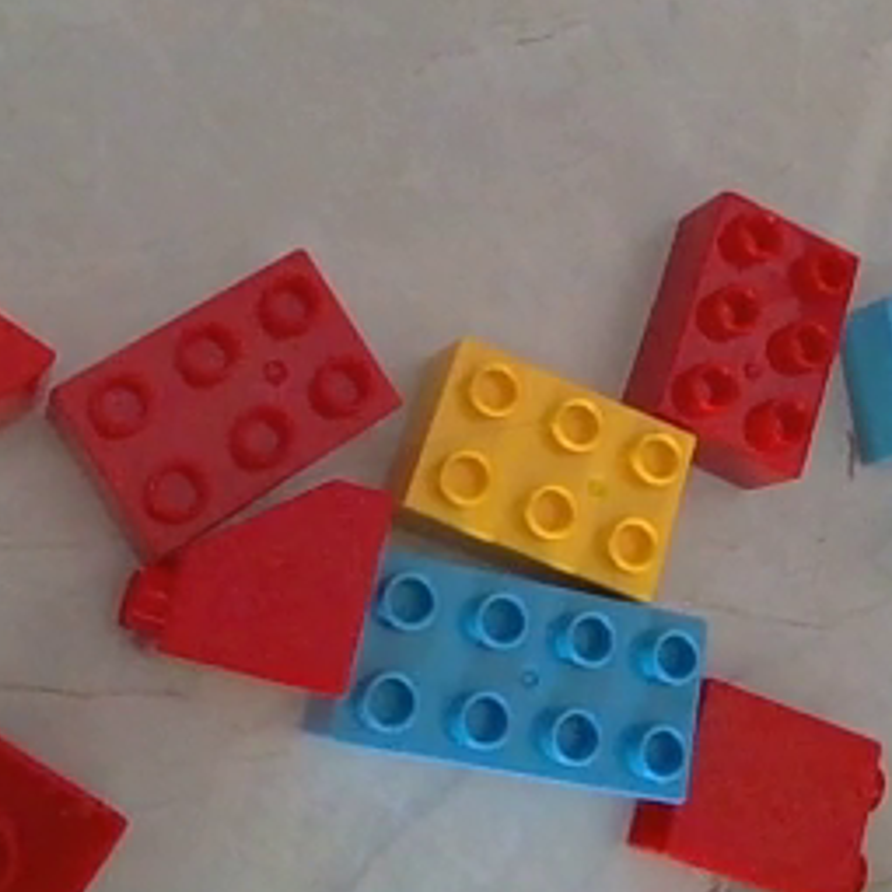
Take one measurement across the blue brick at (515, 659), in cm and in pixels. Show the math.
Actual size ≈ 3.0 cm
Opposite edges: (494, 768), (531, 583)
Apparent size = √((531 − 494)² + (768 − 583)²) = 189 px
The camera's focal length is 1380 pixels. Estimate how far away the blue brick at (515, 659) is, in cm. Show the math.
Distance = focal length × actual size / apparent size = 1380 × 3.0 / 189 = 21.9 cm
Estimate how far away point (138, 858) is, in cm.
21.8
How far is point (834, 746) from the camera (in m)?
0.249
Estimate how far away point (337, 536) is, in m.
0.209
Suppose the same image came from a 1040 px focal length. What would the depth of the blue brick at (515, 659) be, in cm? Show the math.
Distance = focal length × actual size / apparent size = 1040 × 3.0 / 189 = 16.5 cm
